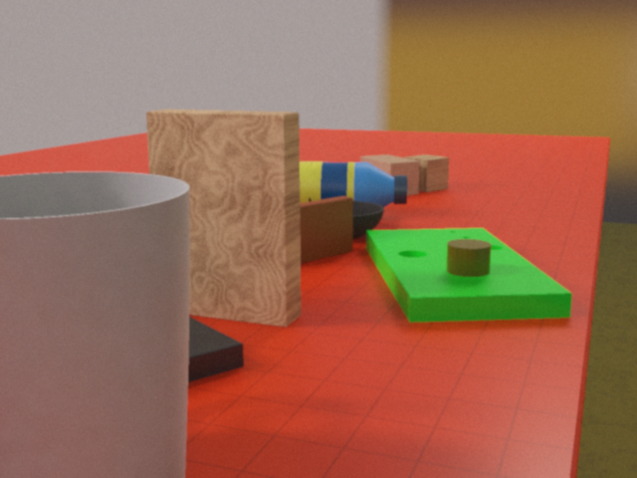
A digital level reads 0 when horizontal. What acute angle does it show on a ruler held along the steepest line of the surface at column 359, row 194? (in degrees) 89 deg
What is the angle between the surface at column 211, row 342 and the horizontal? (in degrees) 0 deg
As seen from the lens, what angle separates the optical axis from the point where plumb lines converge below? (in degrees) 77 deg
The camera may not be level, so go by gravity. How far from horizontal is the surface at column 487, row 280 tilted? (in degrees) 2 deg
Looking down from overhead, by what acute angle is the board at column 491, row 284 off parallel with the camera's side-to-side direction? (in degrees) 85 deg
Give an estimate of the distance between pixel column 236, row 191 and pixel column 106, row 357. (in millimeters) 227 mm
